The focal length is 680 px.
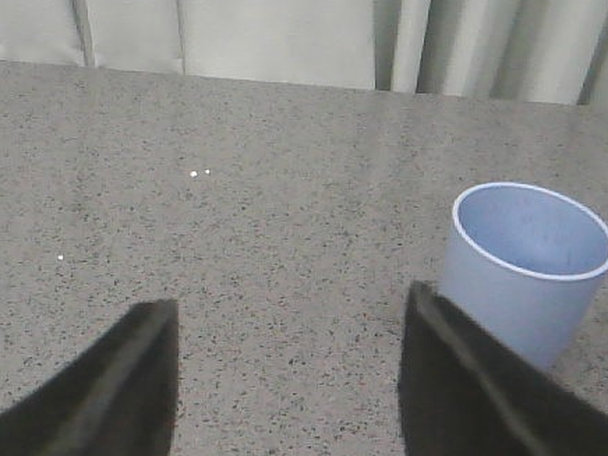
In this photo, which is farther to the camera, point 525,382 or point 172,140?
point 172,140

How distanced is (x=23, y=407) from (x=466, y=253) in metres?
0.274

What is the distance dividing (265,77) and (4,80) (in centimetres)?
24.8

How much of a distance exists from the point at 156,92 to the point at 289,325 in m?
0.319

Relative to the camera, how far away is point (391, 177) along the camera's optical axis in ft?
1.847

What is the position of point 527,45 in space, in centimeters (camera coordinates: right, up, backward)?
(23.2, 19.0, -70.7)

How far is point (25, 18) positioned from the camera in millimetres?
636

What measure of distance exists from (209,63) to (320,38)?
0.377ft

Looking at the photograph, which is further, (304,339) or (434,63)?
(434,63)

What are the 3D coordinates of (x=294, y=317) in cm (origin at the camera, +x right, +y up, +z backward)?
(-0.6, -5.5, -42.5)

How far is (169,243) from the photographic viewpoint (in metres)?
0.469

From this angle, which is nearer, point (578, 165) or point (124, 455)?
point (124, 455)

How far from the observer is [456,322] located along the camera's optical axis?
0.344 feet

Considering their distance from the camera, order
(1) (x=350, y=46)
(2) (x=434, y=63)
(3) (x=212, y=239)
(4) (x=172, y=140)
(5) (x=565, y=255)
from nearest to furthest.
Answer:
1. (5) (x=565, y=255)
2. (3) (x=212, y=239)
3. (4) (x=172, y=140)
4. (1) (x=350, y=46)
5. (2) (x=434, y=63)

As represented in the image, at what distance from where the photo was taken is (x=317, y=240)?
488 mm

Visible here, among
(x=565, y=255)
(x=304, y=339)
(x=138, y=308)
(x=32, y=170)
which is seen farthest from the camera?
(x=32, y=170)

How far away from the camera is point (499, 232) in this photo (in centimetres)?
38.7

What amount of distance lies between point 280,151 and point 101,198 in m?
0.158

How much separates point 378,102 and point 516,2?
174mm

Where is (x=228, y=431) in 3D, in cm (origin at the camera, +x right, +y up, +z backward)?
(-3.9, -10.3, -35.6)

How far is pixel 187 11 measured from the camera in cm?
65.3

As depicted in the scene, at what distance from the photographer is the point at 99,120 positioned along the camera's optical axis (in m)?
0.590

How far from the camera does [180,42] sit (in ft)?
2.182
